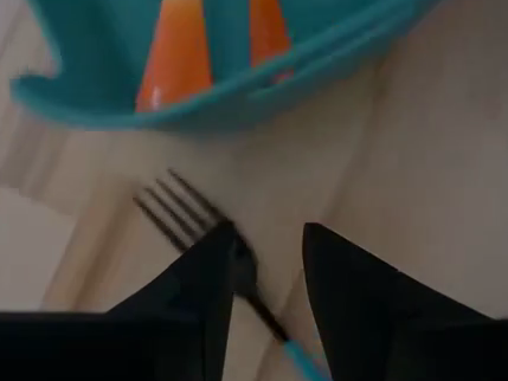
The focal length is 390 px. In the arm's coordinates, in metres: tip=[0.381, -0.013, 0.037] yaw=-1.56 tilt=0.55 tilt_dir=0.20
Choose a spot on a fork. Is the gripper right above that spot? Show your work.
Fork: pixel (195, 218)
Spot straight below the gripper: (277, 246)
Gap right in the picture: about -0.033 m
Gap up in the picture: about 0.011 m
Picture right, in the arm's axes = (cos(yaw), sin(yaw)) = (cos(-1.56), sin(-1.56)) = (0.011, -1.000)
Picture up, in the arm's axes = (-sin(yaw), cos(yaw)) = (1.000, 0.011)
Move = gap right * picture right + gap up * picture up = -0.033 * (0.011, -1.000) + 0.011 * (1.000, 0.011) = (0.011, 0.033) m
Goal = tip + move = (0.381, -0.013) + (0.011, 0.033) = (0.392, 0.020) m
Distance to move = sqrt(0.011^2 + 0.033^2) = 0.035 m
Lined up (within 0.02 m)? 0.035 >= 0.02, so no
